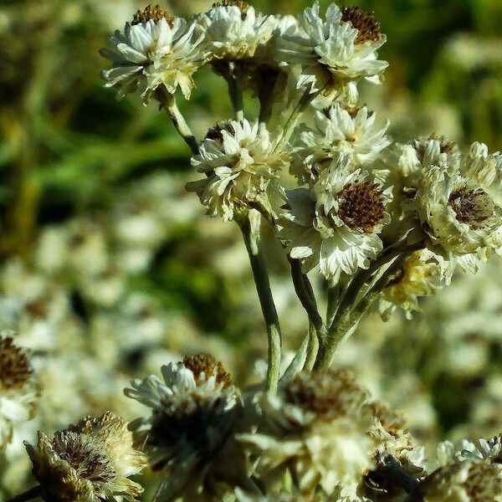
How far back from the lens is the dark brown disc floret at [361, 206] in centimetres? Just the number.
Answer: 12.3
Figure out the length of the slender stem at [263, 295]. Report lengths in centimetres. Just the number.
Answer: 1.5
